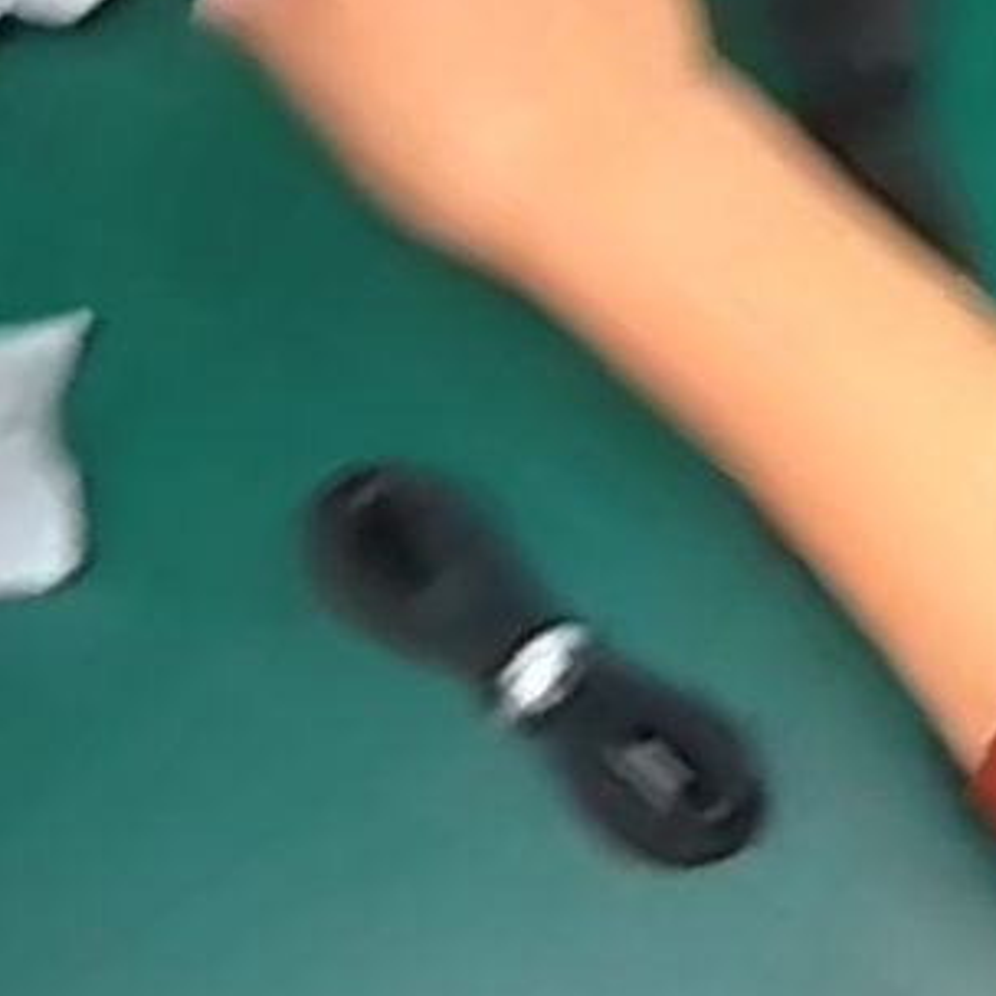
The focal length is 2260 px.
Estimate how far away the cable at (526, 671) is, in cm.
47.6
